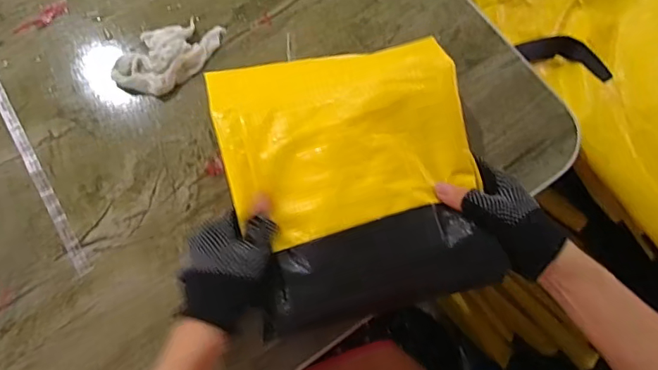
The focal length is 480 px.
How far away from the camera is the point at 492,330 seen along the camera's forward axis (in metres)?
0.81

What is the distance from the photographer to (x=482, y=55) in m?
0.56

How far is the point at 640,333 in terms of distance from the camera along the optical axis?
15.41 inches

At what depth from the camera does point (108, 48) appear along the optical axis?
1.802 feet

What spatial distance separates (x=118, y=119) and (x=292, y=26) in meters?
0.22

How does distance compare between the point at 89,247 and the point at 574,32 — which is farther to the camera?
the point at 574,32

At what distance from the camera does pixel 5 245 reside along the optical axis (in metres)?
0.49

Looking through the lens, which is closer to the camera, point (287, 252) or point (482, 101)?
point (287, 252)

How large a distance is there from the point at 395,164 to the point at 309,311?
0.15 meters

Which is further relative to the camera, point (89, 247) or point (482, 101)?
point (482, 101)

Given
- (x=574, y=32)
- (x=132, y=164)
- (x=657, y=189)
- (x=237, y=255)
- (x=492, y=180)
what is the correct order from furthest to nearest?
(x=574, y=32), (x=657, y=189), (x=132, y=164), (x=492, y=180), (x=237, y=255)

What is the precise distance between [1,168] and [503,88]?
1.811 ft

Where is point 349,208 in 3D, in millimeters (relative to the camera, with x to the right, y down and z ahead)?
(18, 21, 422)

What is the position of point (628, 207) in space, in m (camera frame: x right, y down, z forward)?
(0.352, 0.026, 0.567)

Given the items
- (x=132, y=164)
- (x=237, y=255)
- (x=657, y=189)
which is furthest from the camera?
(x=657, y=189)

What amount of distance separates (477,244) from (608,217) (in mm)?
335

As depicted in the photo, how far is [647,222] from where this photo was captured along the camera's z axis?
55.7 cm

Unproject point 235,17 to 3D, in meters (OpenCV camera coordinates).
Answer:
(-0.109, -0.197, 0.565)

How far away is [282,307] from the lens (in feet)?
1.35

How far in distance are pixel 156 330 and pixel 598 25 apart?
725 millimetres

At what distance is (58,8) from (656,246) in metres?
0.76

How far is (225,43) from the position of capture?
55.4cm

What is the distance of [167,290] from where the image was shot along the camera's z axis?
479mm
